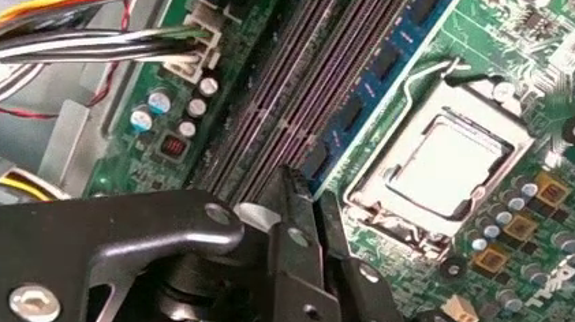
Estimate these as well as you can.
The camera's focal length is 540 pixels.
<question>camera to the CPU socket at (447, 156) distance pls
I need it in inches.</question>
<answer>8.1 in</answer>
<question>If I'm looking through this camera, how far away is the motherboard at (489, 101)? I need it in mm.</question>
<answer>196 mm</answer>
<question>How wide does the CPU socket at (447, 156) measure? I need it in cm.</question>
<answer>6.6 cm</answer>
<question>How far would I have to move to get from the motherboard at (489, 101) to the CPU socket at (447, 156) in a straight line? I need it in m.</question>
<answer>0.024 m</answer>
